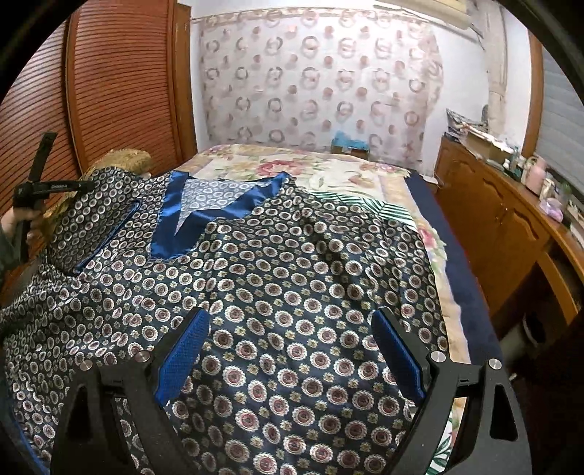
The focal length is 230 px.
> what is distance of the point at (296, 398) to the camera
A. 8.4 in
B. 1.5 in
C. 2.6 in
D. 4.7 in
D.
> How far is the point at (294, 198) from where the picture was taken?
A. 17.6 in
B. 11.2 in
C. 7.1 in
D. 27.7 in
B.
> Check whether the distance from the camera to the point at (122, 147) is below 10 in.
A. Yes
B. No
B.
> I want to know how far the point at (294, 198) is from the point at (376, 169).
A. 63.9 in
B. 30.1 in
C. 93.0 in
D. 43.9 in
D.
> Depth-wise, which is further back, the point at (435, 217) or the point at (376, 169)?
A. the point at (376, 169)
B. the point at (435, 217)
A.
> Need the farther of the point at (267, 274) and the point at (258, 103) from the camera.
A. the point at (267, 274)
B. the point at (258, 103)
B.
